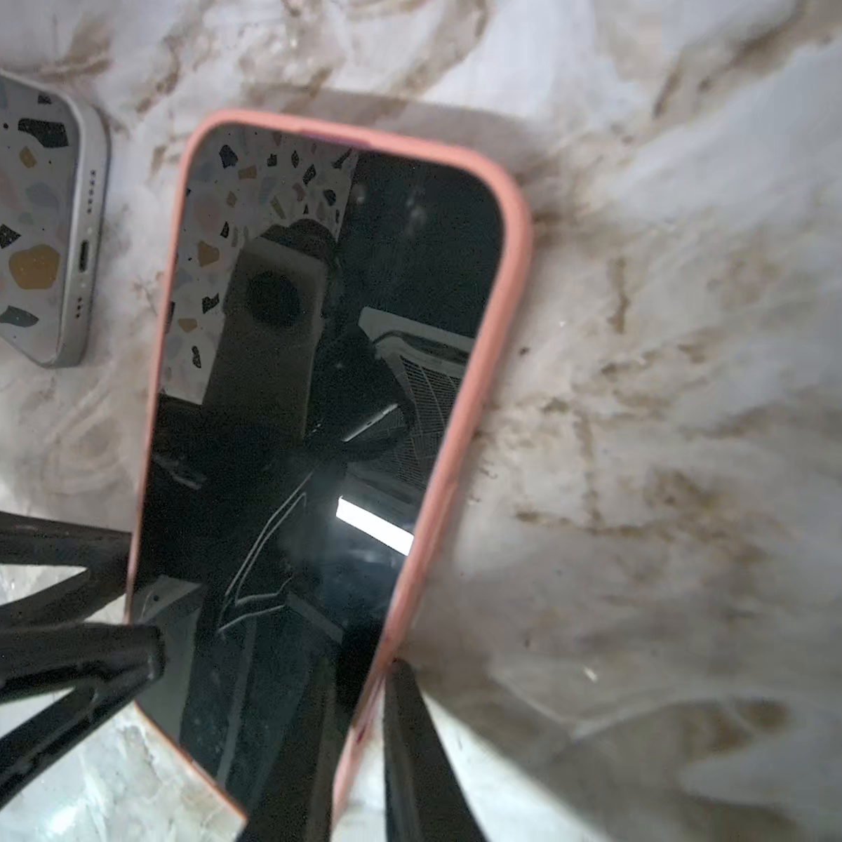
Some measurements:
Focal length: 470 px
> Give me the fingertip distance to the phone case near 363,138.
10 centimetres
